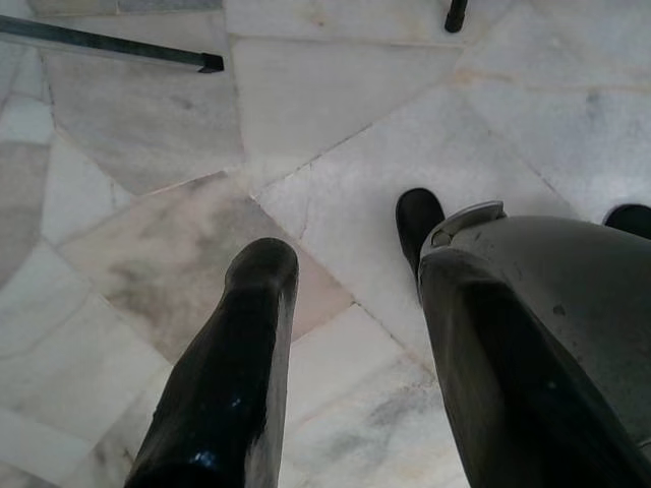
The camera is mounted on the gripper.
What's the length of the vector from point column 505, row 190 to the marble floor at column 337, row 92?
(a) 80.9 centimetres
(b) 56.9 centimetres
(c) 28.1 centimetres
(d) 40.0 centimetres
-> c
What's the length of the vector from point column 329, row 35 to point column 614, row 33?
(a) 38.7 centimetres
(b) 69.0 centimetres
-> a
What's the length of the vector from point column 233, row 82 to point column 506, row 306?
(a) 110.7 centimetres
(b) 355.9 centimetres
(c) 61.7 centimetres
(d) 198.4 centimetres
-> c
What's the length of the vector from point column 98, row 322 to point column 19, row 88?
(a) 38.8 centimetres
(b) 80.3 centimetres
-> a
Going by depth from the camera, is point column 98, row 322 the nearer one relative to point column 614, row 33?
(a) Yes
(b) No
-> b
